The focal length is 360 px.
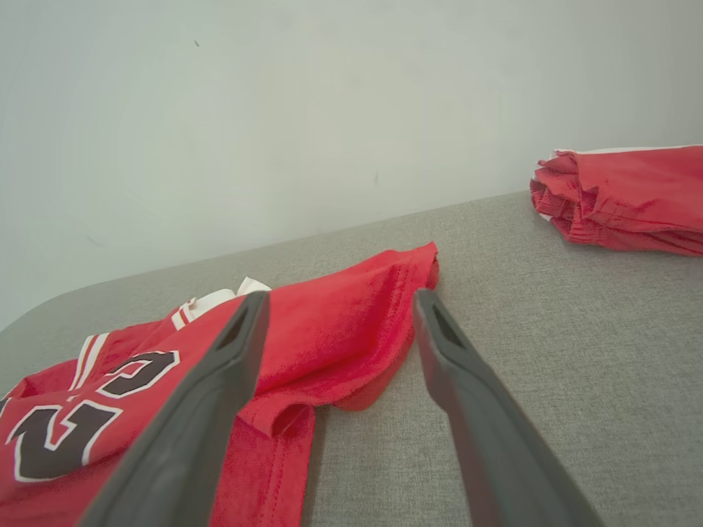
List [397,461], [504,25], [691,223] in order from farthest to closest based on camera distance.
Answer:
[504,25] → [691,223] → [397,461]

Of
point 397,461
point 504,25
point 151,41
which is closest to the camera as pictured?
point 397,461

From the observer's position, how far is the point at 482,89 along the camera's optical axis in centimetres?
44.1

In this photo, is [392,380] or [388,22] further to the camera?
[388,22]

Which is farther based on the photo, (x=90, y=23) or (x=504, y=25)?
(x=90, y=23)

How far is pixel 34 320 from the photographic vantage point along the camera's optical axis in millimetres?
471

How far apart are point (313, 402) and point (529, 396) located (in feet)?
0.346

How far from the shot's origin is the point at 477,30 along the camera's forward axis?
407mm

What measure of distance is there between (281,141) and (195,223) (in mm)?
221

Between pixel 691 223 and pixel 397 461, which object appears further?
pixel 691 223

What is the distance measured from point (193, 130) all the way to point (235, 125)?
6.8cm

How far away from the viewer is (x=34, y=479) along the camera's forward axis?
0.155 meters

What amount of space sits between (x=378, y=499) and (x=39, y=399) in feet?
0.634

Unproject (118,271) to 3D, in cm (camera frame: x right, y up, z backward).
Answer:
(-46.2, -1.7, -70.8)

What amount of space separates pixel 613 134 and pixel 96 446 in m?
0.584

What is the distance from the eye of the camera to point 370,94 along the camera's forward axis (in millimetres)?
463

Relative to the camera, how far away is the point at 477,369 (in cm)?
8.0

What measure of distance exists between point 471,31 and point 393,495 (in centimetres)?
46.5

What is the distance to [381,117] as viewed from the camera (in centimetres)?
47.8

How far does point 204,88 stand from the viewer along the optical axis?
0.491 metres

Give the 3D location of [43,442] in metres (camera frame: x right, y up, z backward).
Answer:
(-0.144, -0.084, -0.162)

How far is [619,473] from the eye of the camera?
0.456ft

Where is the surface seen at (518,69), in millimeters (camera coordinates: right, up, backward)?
(200, 232, -422)
